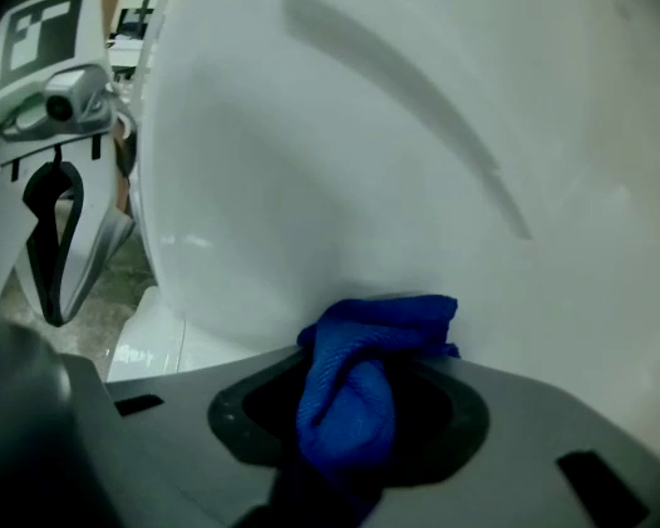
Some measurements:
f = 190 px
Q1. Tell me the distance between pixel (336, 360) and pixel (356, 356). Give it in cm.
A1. 1.0 cm

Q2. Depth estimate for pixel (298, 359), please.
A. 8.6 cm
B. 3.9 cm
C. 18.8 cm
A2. A. 8.6 cm

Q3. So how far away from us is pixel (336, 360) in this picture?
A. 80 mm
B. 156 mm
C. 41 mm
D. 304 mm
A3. A. 80 mm

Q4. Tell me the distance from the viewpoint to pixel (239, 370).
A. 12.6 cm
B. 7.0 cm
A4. B. 7.0 cm

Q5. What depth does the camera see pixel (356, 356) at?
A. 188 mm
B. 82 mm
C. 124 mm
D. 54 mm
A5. B. 82 mm

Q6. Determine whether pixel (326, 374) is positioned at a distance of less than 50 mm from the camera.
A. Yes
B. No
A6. B. No

